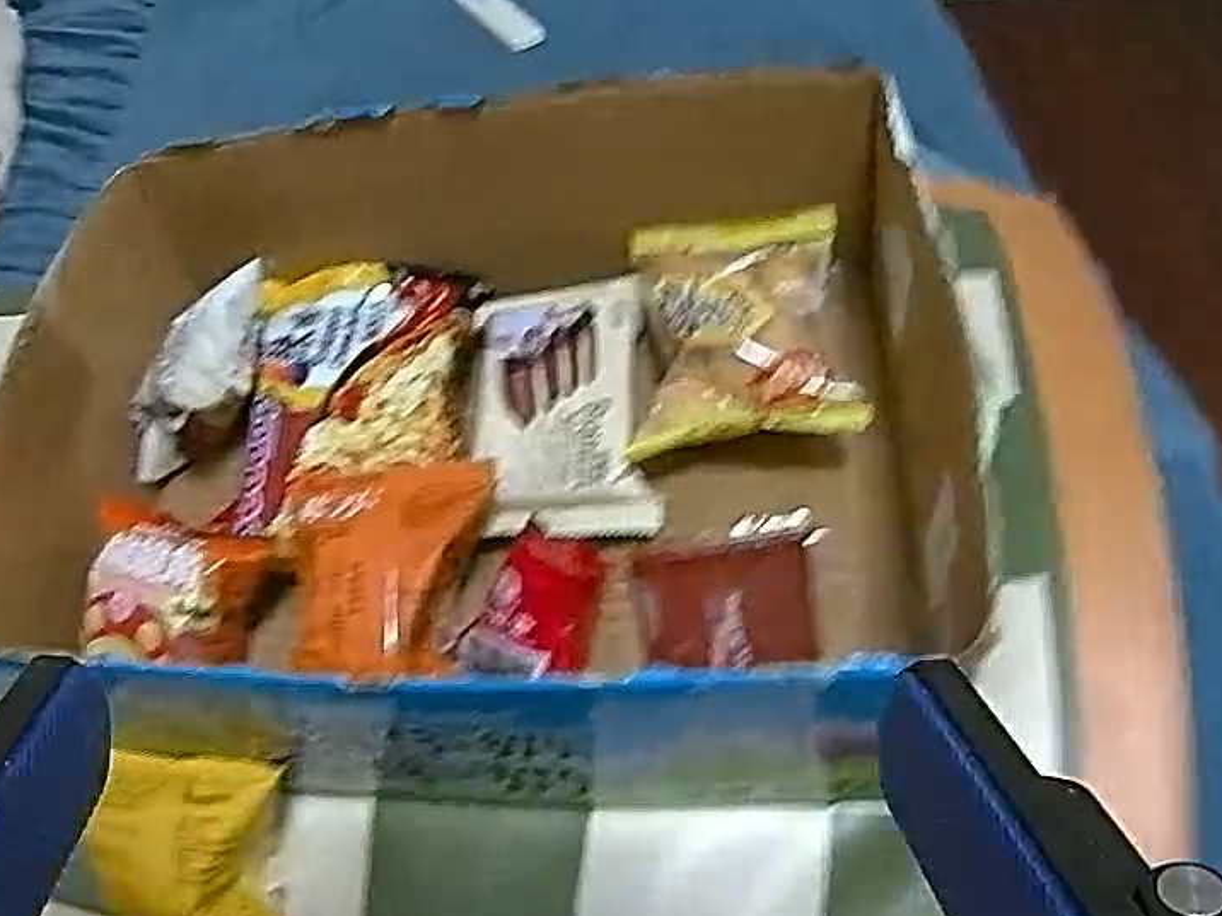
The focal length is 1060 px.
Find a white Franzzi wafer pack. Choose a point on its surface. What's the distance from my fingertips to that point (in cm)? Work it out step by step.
Where the fingertips would meet: at (500, 667), depth: about 12.9 cm
White Franzzi wafer pack: at (558, 355), depth: about 43.4 cm
Ahead = object depth - fingertip depth = 43.4 - 12.9 = 30.5 cm
Right of the fingertips: about 2.6 cm
Down from the fingertips: about -4.5 cm
Distance = sqrt(ahead^2 + right^2 + down^2) = sqrt(30.5^2 + 2.6^2 + (-4.5)^2) = 30.9 cm
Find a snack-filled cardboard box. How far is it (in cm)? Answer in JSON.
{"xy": [529, 195], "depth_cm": 45.8}
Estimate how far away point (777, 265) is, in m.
0.426
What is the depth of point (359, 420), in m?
0.422
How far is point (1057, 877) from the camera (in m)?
0.073
